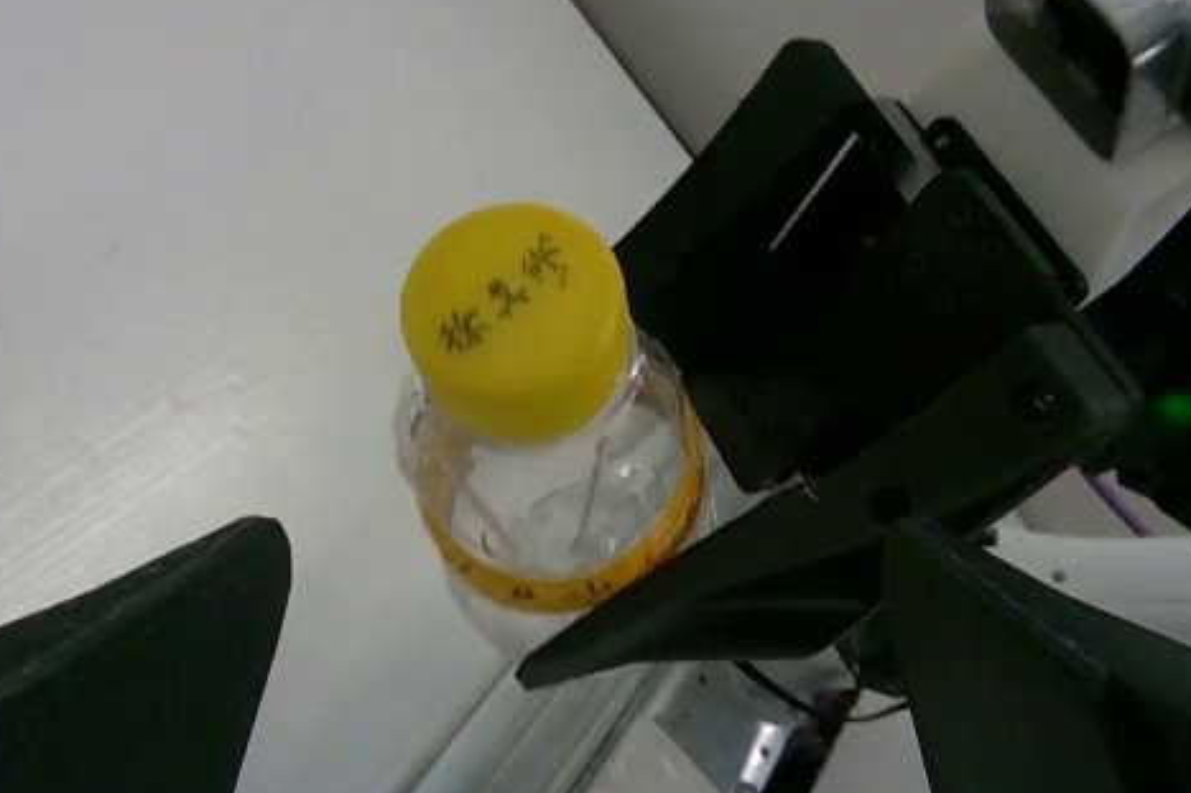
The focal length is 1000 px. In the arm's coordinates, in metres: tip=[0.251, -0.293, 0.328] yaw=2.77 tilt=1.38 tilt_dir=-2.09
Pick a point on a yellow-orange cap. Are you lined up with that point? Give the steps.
Yellow-orange cap: pixel (516, 320)
Where the gripper would land, going straight down: (107, 759)
Error right in the image ≈ -0.024 m (as if seen from straight overhead; perspective puts the point's pixel right of the landing spot)
Error up in the image ≈ 0.020 m
Image right, in the arm's axes = (cos(yaw), sin(yaw)) = (cos(2.77), sin(2.77)) = (-0.932, 0.363)
Image up, in the arm's axes = (-sin(yaw), cos(yaw)) = (-0.363, -0.932)
Move = error right · image right + error up · image up = -0.024 · (-0.932, 0.363) + 0.020 · (-0.363, -0.932) = (0.015, -0.027) m
Target = tip + move = (0.251, -0.293) + (0.015, -0.027) = (0.266, -0.320) m
Length of the move = √(0.015² + (-0.027)²) = 0.031 m
Lined up (within 0.02 m)? 0.031 ≥ 0.02, so no
